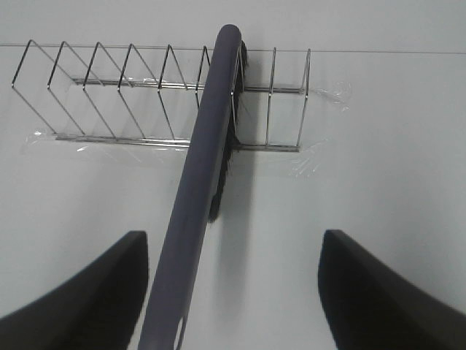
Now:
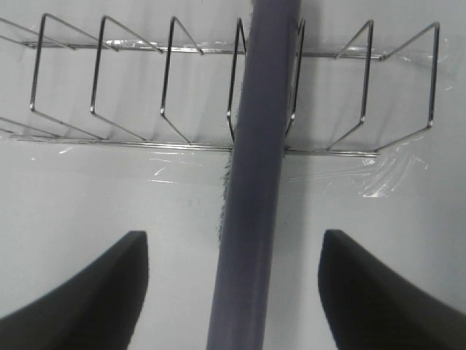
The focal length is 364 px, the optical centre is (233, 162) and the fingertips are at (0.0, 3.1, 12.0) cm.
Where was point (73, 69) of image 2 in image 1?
[101, 97]
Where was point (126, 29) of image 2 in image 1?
[142, 60]
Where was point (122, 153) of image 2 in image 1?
[129, 148]
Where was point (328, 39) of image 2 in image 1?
[266, 81]
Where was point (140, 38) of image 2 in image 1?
[149, 71]
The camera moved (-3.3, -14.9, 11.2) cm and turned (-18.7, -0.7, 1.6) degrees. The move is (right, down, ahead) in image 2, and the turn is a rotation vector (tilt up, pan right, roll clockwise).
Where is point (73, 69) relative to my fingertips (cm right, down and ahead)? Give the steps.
Match in image 1: (101, 97)
Lens distortion: small
Without the rotation = (101, 97) rotated by (18.7, 0.7, -1.6) degrees = (87, -33)
Parallax in y = -33 - 69 = -102 px
Pixels from centre = -33 - 162 = -195 px
Depth = (focal length · move down - pixels from centre · move ahead) / parallax = (364 · (-14.9) - (-195) · 11.2) / (-102) = (-5423.6 - (-2184)) / (-102) = -3239.6 / (-102) = 31.8 cm
Right of the camera ≈ -13.8 cm
Down from the camera ≈ -8.1 cm
Offset = (right, down, depth) - fingertips = (-13.8, -8.1, 31.8) - (0.0, 3.1, 12.0) = (-13.8, -11.2, 19.8) cm
If I closed now, would that point be between the fingertips? no
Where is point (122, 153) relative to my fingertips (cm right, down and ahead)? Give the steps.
Match in image 1: (129, 148)
Lens distortion: small
Without the rotation = (129, 148) rotated by (18.7, 0.7, -1.6) degrees = (125, 26)
Parallax in y = 26 - 153 = -127 px
Pixels from centre = 26 - 162 = -136 px
Depth = (focal length · move down - pixels from centre · move ahead) / parallax = (364 · (-14.9) - (-136) · 11.2) / (-127) = (-5423.6 - (-1523.2)) / (-127) = -3900.4 / (-127) = 30.7 cm
Right of the camera = (x - centre x) · depth / focal length = (122 - 233) · 30.7 / 364 = -9.4 cm
Down from the camera = (y - centre y) · depth / focal length = (153 - 162) · 30.7 / 364 = -0.8 cm
Offset = (right, down, depth) - fingertips = (-9.4, -0.8, 30.7) - (0.0, 3.1, 12.0) = (-9.4, -3.9, 18.7) cm
If I closed now, would that point be between the fingertips? no
